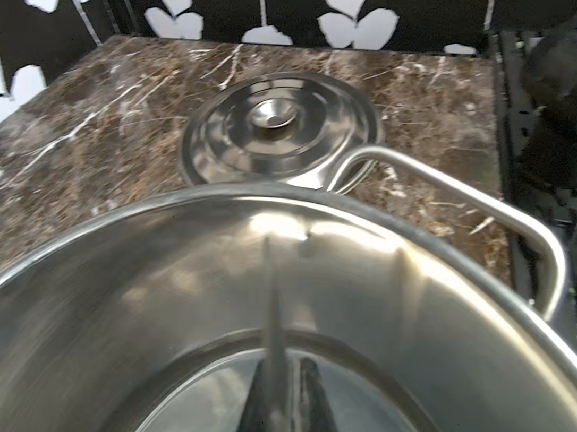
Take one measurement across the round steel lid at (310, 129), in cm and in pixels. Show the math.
Physical span ~ 25.9 cm
Opposite edges: (187, 126), (382, 132)
Span in the image = sqrt((382 - 187)**2 + (132 - 126)**2) = 195 px
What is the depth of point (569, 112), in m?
0.269
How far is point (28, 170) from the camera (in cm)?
46.9
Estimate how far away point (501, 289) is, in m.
0.124
